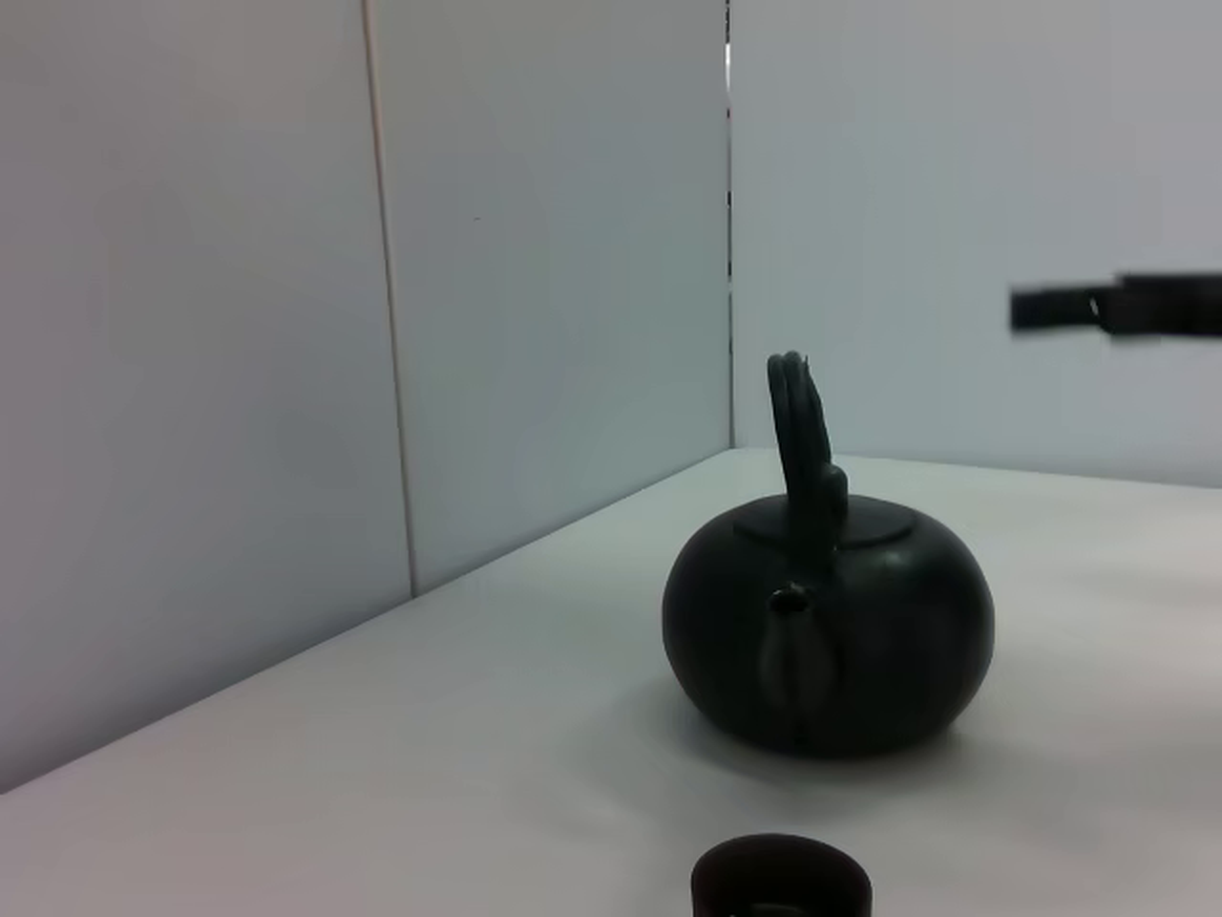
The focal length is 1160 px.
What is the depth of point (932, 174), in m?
0.864
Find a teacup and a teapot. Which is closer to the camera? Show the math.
Teacup: at (779, 883), depth ~ 35.6 cm
Teapot: at (827, 640), depth ~ 43.2 cm
Depths: 35.6 < 43.2
Closer: teacup
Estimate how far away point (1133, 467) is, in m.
0.844
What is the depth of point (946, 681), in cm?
44.5
